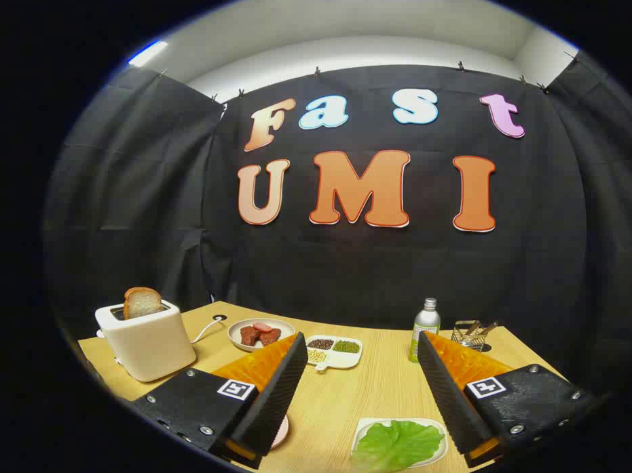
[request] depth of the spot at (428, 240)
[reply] 0.665 m
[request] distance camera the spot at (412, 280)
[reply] 0.689 m
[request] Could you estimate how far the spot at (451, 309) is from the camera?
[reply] 0.624 m
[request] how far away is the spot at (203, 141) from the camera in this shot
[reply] 1.112 m
